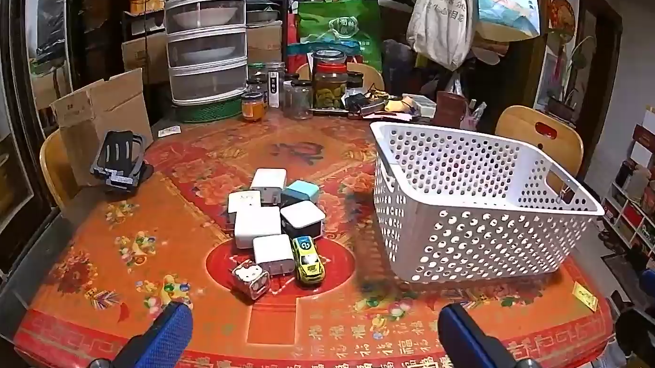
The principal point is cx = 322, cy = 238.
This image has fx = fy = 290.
Using a camera-centered coordinate system with x right, y up, z backward, where is the yellow toy car, in cm?

(-0.9, -4.5, -31.9)

